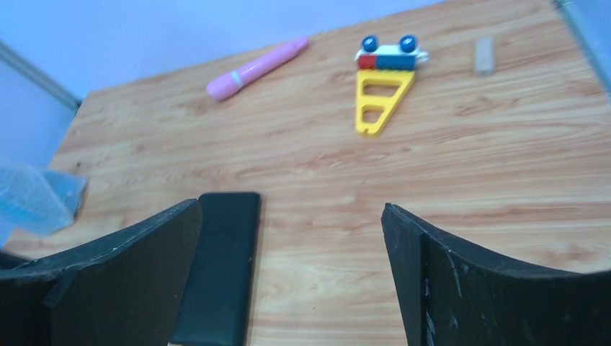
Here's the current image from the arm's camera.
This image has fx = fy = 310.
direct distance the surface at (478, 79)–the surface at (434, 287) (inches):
19.6
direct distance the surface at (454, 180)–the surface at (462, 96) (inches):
5.9
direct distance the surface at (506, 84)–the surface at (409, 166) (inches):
7.9
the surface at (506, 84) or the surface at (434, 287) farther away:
surface at (506, 84)
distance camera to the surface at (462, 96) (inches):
18.9
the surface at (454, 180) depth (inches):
16.5
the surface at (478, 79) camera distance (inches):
19.2
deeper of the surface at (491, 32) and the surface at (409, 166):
surface at (491, 32)
